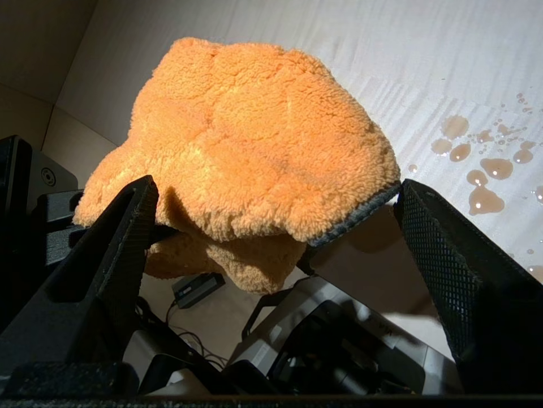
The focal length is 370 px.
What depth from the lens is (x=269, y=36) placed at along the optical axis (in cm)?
46.1

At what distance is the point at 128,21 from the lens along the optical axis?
63.0 centimetres

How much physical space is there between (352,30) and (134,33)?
0.399m

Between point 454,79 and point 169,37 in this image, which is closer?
point 454,79

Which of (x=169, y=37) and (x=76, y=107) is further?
(x=76, y=107)

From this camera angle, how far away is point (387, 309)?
0.336 m

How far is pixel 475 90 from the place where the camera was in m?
0.332

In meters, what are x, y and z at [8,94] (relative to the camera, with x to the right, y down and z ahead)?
(-0.479, -0.198, 0.629)

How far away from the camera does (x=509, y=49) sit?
1.068 feet

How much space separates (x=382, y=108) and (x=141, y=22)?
1.518 ft

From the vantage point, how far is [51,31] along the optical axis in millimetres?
630

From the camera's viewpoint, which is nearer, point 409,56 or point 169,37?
point 409,56

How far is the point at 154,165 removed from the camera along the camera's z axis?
5.61 inches

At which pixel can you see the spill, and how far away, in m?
[503, 175], 0.310 m

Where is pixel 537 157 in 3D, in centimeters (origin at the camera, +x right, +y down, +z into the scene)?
(21.0, -3.6, 30.1)

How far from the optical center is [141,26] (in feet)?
1.992

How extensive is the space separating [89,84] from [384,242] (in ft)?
1.967

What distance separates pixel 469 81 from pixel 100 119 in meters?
0.554
